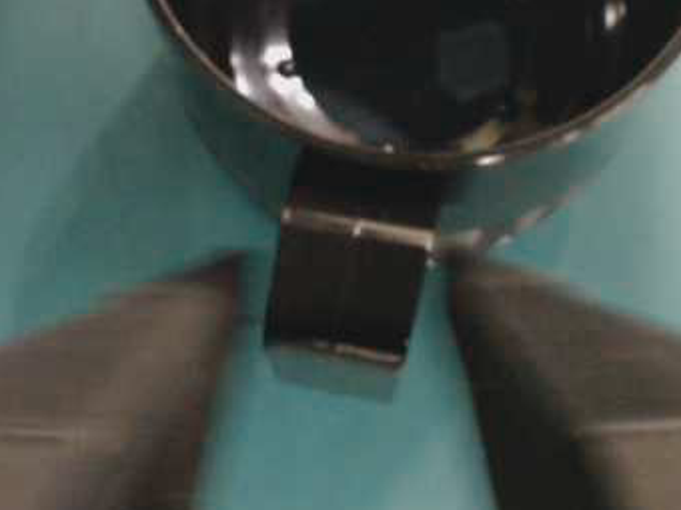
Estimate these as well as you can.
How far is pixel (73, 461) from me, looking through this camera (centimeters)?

Around 10.3 centimeters.

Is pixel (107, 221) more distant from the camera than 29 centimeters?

No.

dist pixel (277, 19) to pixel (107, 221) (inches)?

Around 1.7 inches.

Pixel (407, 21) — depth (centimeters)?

Around 18.2 centimeters.

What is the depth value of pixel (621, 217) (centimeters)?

Around 19.9 centimeters.

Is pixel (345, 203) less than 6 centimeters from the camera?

No.

